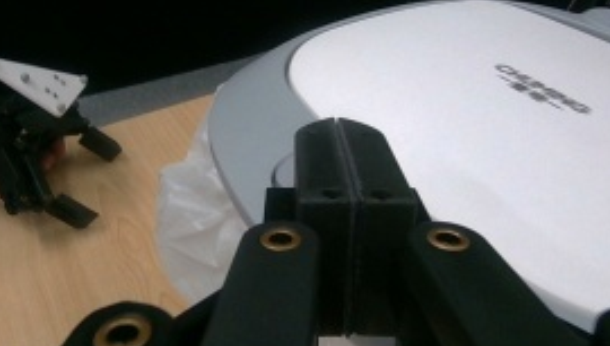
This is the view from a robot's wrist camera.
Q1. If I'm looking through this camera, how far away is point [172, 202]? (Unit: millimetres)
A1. 184mm

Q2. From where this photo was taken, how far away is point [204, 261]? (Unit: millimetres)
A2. 189mm

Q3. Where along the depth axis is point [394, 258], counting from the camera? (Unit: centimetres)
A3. 8.2cm

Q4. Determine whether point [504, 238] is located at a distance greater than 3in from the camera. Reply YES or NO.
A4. YES

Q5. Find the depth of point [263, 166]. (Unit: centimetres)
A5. 15.1cm

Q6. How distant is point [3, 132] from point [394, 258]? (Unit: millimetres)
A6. 418mm

